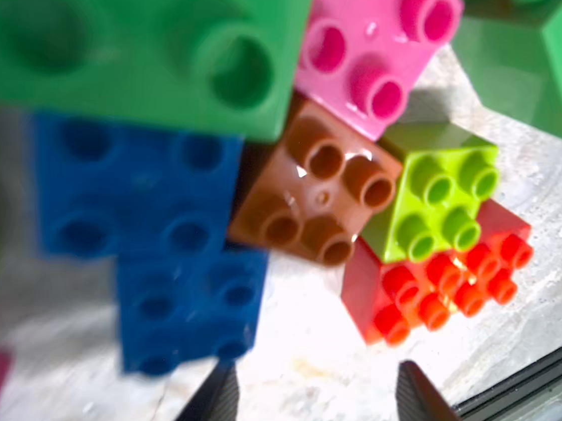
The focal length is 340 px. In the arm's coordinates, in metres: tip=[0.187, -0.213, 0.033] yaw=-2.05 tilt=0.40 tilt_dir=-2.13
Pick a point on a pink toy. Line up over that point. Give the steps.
Pink toy: at (388, 5)
Where the gripper would land: (286, 298)
Offset right in the image: about 0.017 m
Offset up in the image: about 0.087 m
Image right, in the arm's axes = (cos(yaw), sin(yaw)) = (cos(-2.05), sin(-2.05)) = (-0.461, -0.887)
Image up, in the arm's axes = (-sin(yaw), cos(yaw)) = (0.887, -0.461)
Move = offset right * image right + offset up * image up = 0.017 * (-0.461, -0.887) + 0.087 * (0.887, -0.461) = (0.069, -0.055) m
Target = tip + move = (0.187, -0.213) + (0.069, -0.055) = (0.256, -0.268) m
Length of the move = sqrt(0.069^2 + (-0.055)^2) = 0.088 m
Already lined up (within 0.02 m)? 0.088 >= 0.02, so no
